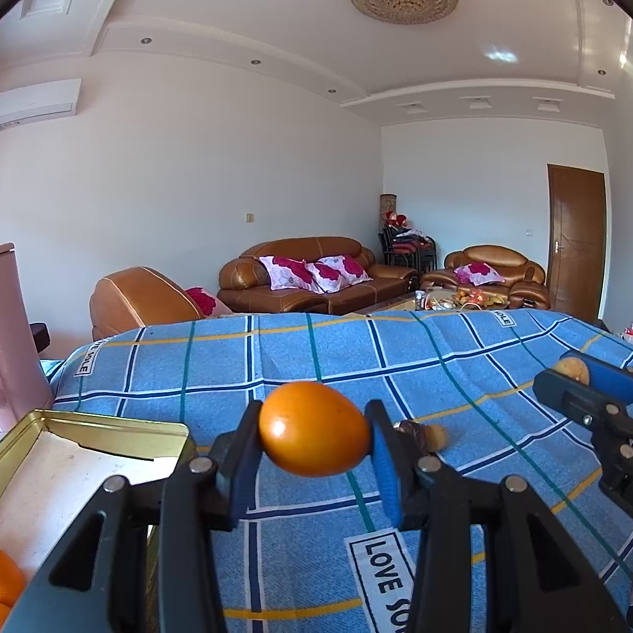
If you covered the right half of this photo with your hand, would most of the blue checked cloth at <463, 372> still be visible?
no
Cropping away the half of the image without the part of the blue checked cloth at <463, 372>, which half would be kept, right or left?
right
